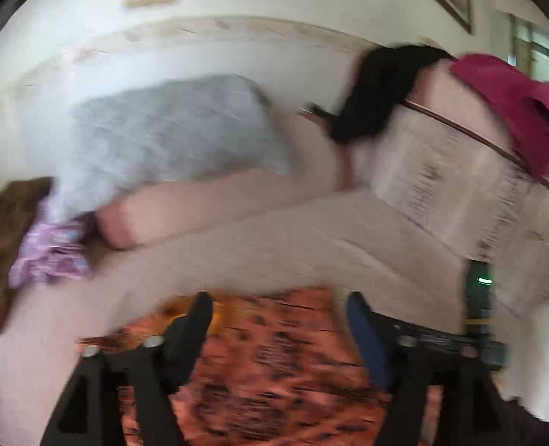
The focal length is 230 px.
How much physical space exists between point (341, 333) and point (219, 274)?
258mm

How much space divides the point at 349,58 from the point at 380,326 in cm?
101.7

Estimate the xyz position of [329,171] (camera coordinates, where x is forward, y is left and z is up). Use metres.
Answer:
(0.712, -0.172, 0.163)

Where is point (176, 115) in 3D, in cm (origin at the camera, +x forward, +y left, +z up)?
(45.7, 22.2, 24.5)

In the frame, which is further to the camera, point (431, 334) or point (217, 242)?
point (217, 242)

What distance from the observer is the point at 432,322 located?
35.4cm

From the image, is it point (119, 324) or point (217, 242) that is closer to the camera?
point (119, 324)

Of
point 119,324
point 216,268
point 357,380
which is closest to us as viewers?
point 357,380

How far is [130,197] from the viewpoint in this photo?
48.2cm

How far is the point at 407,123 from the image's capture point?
0.559 m

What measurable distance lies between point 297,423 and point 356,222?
516mm

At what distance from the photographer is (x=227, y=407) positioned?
0.225m

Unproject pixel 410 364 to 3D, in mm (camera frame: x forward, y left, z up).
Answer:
(58, -46, -47)

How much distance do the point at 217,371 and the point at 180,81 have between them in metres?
0.664

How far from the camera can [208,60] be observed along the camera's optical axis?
57.2 centimetres

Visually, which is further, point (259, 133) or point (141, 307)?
point (259, 133)

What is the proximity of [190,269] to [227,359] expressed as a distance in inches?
8.81

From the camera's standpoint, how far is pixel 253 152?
0.540 m

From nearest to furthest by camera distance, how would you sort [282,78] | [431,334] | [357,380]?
[431,334], [357,380], [282,78]

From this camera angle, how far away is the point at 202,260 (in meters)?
0.483

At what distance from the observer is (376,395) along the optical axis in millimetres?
237

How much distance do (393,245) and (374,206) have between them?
0.187 m

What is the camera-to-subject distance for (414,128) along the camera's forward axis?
54.4 cm
